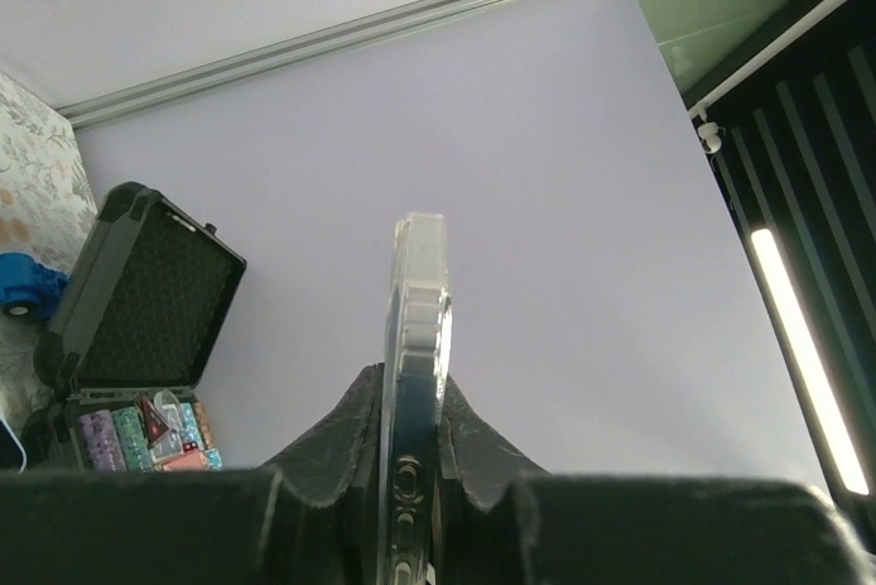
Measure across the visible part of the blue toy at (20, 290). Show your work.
True size ~ 5.8 cm
Edges: (11, 315), (33, 259)
Apparent size = sqrt((33 - 11)**2 + (315 - 259)**2) = 60 px
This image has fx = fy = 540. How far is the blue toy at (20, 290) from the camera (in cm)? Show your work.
Distance = focal length * true size / apparent size = 540 * 5.8 / 60 = 52.2 cm
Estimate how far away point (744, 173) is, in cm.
242.0
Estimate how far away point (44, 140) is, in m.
0.729
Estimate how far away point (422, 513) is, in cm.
9.8
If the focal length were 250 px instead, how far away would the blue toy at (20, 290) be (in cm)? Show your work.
Distance = focal length * true size / apparent size = 250 * 5.8 / 60 = 24.2 cm
